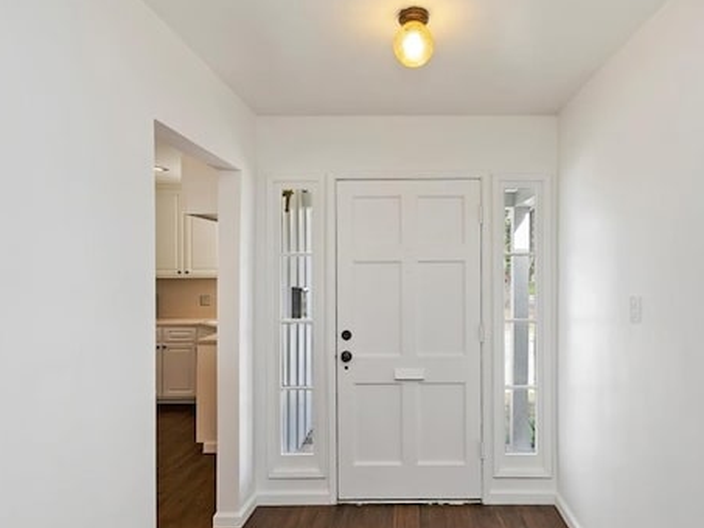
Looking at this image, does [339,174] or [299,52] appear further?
[339,174]

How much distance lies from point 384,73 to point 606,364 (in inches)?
70.6

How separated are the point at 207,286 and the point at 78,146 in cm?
467

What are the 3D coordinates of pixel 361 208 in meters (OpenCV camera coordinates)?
(0.07, -0.36, 3.23)

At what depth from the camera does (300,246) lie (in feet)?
10.9

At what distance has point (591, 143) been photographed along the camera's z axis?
8.19ft

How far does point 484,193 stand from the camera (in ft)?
10.2

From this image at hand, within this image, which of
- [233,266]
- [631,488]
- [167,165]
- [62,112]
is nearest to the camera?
[62,112]

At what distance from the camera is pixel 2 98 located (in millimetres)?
1297

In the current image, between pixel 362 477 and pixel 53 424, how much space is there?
7.07ft

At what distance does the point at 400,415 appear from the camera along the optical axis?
3181 mm

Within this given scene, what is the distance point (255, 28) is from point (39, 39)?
0.89m

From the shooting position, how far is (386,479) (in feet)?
10.3

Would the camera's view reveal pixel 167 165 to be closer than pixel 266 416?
No

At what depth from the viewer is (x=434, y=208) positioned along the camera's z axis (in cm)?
318

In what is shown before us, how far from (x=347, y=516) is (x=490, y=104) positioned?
2632 mm

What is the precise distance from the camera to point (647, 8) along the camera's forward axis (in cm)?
179

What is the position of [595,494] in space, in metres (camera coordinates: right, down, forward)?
(1.23, 1.17, 2.35)

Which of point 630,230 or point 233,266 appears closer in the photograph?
point 630,230

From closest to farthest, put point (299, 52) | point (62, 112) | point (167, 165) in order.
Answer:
point (62, 112) < point (299, 52) < point (167, 165)

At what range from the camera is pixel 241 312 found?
9.85ft

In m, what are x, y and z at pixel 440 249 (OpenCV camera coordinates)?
(0.58, -0.09, 3.16)

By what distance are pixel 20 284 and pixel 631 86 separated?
7.53ft
